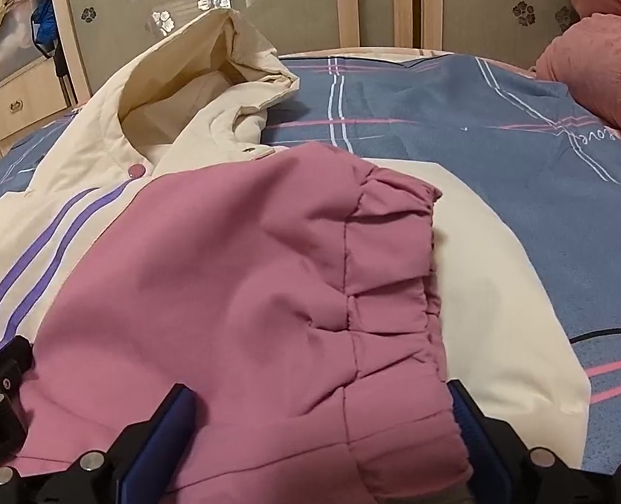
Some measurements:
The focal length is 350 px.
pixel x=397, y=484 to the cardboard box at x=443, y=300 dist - not in view
camera-to-pixel x=332, y=238 distance - 4 inches
pixel x=145, y=432 z distance from camera - 3 inches
pixel of the blue striped bedcover - x=612, y=218
